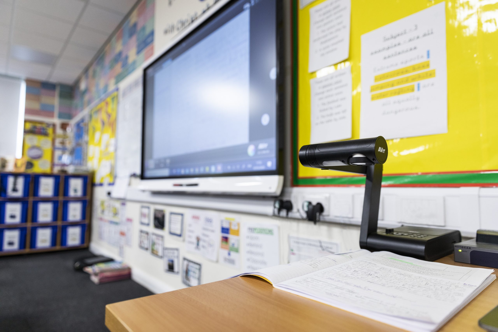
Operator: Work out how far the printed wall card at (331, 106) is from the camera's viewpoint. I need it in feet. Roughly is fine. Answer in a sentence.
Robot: The printed wall card at (331, 106) sits about 4 ft away.
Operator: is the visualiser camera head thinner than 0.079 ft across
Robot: no
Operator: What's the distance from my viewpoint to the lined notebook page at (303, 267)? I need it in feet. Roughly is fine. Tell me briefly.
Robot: Looks like 2 ft.
